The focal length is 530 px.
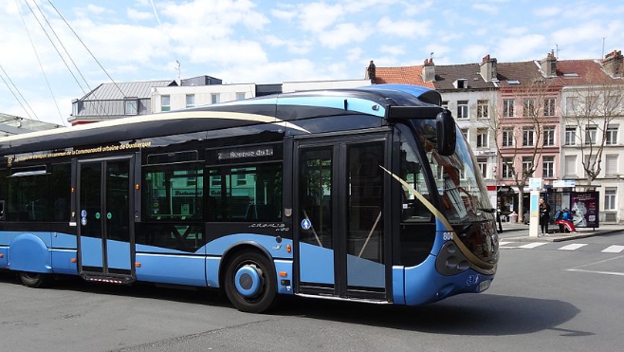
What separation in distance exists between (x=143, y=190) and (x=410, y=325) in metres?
4.90

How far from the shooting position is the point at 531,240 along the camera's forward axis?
23.5 meters

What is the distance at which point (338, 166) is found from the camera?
23.1 feet

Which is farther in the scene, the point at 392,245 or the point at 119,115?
the point at 119,115

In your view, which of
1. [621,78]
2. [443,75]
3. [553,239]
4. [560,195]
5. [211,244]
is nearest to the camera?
[211,244]

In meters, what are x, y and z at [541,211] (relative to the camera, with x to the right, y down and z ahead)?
(11.61, 1.77, 26.89)

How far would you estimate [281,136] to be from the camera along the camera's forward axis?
7.61 meters

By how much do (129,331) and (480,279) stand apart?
14.9ft

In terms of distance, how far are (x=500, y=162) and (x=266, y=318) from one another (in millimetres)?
49611

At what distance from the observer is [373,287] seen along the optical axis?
21.8ft

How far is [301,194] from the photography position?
24.1ft

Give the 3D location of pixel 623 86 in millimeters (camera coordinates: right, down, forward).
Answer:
(23623, -6760, 40375)

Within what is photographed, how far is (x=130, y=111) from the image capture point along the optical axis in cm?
5897

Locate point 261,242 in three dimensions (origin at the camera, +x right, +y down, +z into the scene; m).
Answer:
(-0.72, 0.95, 7.59)

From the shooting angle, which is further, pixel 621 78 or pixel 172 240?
pixel 621 78

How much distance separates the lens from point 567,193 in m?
29.3

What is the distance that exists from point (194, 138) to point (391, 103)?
3350mm

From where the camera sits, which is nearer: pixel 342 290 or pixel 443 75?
pixel 342 290

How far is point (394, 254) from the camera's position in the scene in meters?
6.53

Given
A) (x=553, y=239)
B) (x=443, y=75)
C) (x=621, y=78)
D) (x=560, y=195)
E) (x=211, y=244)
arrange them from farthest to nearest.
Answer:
(x=443, y=75) > (x=621, y=78) > (x=560, y=195) > (x=553, y=239) > (x=211, y=244)

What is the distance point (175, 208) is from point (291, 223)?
2.28 meters

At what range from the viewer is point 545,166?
53875mm

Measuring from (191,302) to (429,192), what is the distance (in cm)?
470
